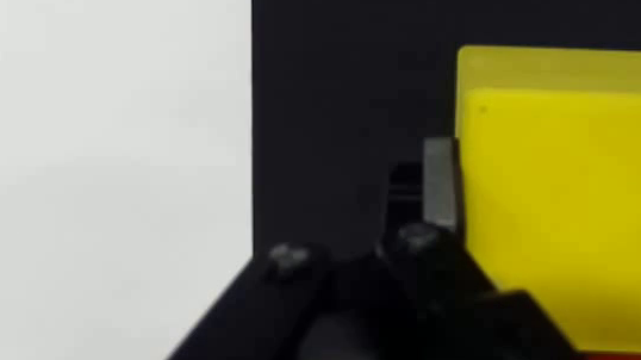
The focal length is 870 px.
the held cube seen at <604, 219> depth from viewpoint (cm) = 15.7
the spot at <447, 254> camera depth (cm) = 12.6
the spot at <383, 149> distance from viewpoint (cm) = 35.2
Euclidean the held cube seen at <604, 219>–the spot at <447, 254> (cm) = 4.6
camera-to-spot at <126, 28> distance (cm) = 34.8
